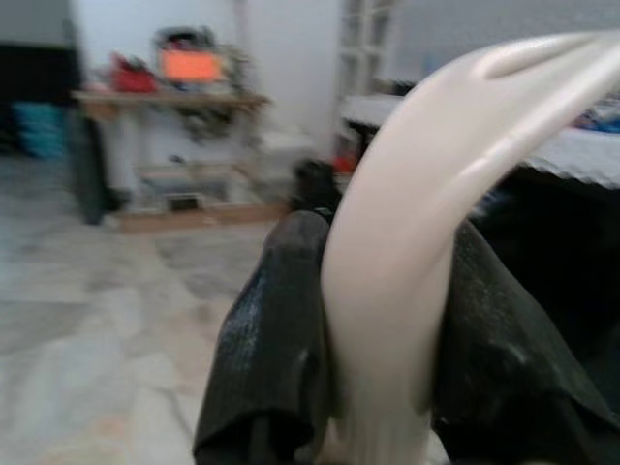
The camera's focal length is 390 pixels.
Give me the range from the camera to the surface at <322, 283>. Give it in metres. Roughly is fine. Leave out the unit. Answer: 0.06
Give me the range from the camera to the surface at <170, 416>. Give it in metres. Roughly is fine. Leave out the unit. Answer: 0.97
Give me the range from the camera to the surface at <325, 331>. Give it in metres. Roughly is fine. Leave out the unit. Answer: 0.06
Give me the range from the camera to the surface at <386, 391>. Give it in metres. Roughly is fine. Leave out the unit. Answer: 0.07
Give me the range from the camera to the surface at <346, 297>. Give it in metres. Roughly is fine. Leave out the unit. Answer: 0.06
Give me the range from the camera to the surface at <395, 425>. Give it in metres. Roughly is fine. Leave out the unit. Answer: 0.07
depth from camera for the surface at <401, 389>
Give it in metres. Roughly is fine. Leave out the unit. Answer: 0.06
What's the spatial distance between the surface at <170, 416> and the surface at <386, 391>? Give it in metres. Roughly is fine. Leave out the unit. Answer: 1.06
